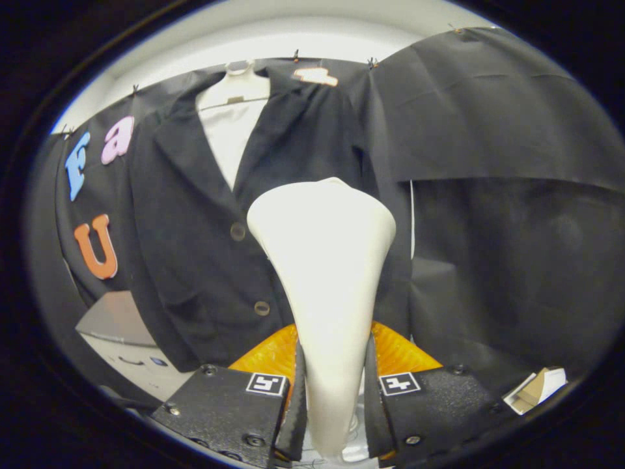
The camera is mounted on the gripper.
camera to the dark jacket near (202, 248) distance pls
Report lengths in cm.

around 28 cm

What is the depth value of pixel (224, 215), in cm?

around 28 cm

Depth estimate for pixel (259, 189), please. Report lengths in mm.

around 298 mm

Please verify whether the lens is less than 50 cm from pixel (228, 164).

yes

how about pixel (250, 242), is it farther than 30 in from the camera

no

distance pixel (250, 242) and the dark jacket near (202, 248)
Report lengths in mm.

around 76 mm

